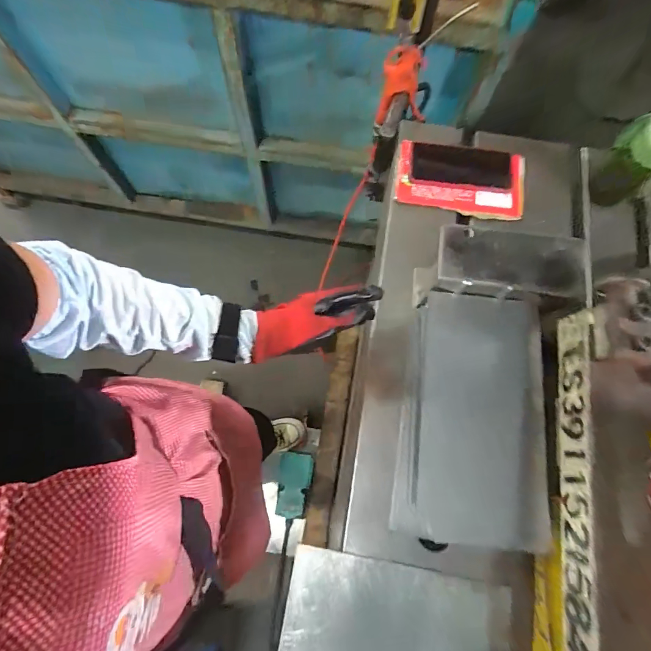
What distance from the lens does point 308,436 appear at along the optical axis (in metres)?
1.268

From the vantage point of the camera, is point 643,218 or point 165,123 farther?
point 165,123

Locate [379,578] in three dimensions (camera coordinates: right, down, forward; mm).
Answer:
(65, 306, 453)

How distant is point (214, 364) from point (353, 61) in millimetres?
1002

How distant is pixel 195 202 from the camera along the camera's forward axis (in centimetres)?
156.1

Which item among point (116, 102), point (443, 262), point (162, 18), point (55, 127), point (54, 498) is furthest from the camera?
point (55, 127)

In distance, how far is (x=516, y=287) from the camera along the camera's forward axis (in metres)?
0.423

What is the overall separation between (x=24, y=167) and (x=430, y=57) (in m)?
1.641

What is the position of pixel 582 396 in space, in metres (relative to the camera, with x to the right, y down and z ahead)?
(0.270, 0.075, 0.394)

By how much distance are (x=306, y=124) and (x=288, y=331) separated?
870mm

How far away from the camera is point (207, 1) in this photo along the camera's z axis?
2.435 feet

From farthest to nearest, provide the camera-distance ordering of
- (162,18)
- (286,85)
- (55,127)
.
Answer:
(55,127) > (286,85) > (162,18)

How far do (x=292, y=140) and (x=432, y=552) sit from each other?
1091mm

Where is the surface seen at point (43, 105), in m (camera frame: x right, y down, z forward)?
(-0.840, -0.653, 1.113)

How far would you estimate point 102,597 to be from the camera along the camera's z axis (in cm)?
18.6

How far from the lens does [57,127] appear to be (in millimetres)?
1186

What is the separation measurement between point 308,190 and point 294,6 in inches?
24.89

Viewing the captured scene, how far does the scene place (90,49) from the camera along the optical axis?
906mm

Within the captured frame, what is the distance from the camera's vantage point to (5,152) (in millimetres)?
1426

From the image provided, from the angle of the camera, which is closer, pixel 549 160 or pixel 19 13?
pixel 549 160

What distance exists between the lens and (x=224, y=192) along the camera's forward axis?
1.434 meters

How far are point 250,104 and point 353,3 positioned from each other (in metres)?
0.401

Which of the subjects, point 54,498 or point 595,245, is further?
point 595,245
